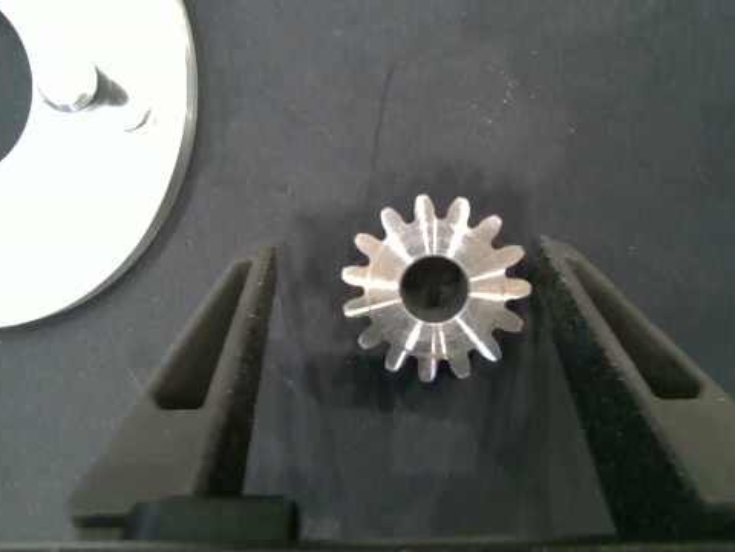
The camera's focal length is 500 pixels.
[request] How far does the camera sit from pixel column 329, row 522?
[reply] 5.8 inches
[request] Can you estimate how far pixel column 62, row 131 is from pixel column 233, row 39?
[reply] 2.1 inches
[request] checking depth order, pixel column 682, row 304 or pixel column 89, row 350 nearer the camera?
[reply] pixel column 682, row 304
[request] Judging from the image, how far is pixel column 126, row 387 from pixel column 634, row 155?
[reply] 6.2 inches
[request] Guess how far pixel column 126, row 387 is from the lens.
[reply] 5.9 inches
[request] What's the distance from my viewpoint to pixel column 634, row 155?
[reply] 5.0 inches
[request] Checking: how far is pixel column 62, row 131 from my camera right now?
[reply] 5.3 inches
[request] What's the range from the camera to pixel column 233, row 39?
[reply] 5.3 inches
